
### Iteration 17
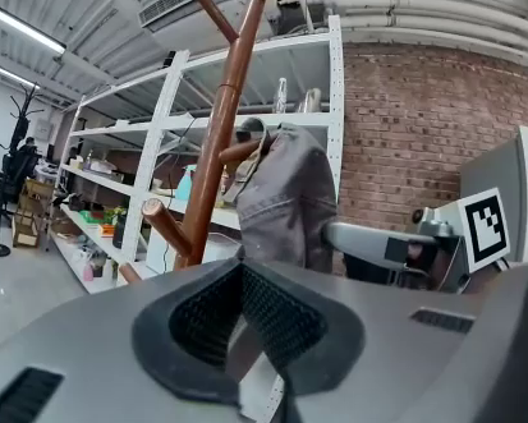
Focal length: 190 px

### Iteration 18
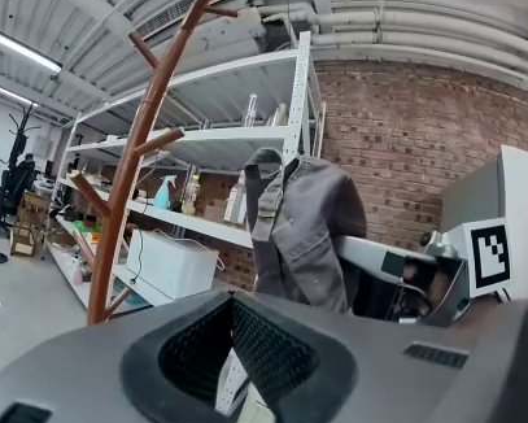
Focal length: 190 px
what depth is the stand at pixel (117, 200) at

Approx. 25.6 centimeters.

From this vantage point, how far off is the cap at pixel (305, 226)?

Approx. 16.4 centimeters.

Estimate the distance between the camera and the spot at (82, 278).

Approx. 123.6 centimeters.

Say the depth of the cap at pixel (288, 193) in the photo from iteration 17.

Approx. 15.1 centimeters.

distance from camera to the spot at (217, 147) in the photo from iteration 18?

Approx. 94.8 centimeters.

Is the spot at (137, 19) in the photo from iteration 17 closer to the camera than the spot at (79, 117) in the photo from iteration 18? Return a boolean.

True

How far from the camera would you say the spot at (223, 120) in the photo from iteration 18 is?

Approx. 148.8 centimeters.

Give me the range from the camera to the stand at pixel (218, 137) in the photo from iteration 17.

Approx. 20.4 centimeters.

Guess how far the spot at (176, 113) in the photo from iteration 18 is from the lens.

Approx. 144.2 centimeters.

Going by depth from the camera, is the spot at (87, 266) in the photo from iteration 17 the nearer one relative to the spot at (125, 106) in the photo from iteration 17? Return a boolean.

True

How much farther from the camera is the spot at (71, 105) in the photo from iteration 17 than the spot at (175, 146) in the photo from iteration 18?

194.8 centimeters.

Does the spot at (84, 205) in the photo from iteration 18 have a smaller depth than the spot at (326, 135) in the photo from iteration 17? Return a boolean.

False

